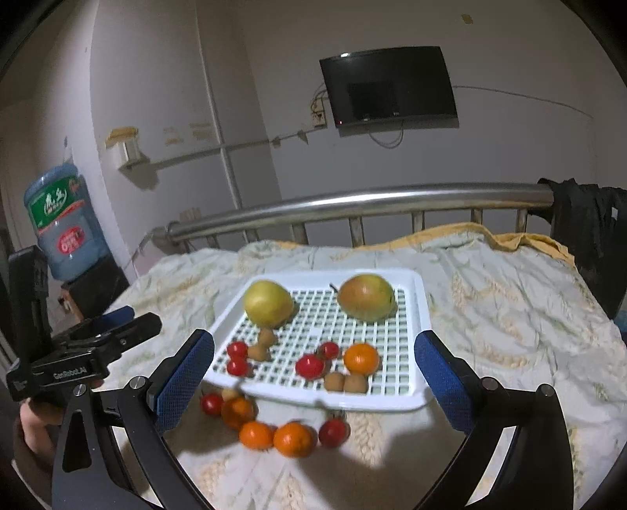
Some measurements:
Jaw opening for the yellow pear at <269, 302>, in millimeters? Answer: The breadth of the yellow pear at <269, 302> is about 72 millimeters.
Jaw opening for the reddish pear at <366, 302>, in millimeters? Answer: The breadth of the reddish pear at <366, 302> is about 81 millimeters.
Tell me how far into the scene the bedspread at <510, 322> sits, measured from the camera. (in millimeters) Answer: The camera is separated from the bedspread at <510, 322> by 251 millimeters.
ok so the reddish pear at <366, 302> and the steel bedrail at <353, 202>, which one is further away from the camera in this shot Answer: Measured from the camera, the farther of the reddish pear at <366, 302> and the steel bedrail at <353, 202> is the steel bedrail.
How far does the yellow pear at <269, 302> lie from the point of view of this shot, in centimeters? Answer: Relative to the camera, the yellow pear at <269, 302> sits at a depth of 33.8 centimeters.
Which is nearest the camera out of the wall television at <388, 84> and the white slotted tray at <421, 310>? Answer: Of the white slotted tray at <421, 310> and the wall television at <388, 84>, the one nearer the lens is the white slotted tray.
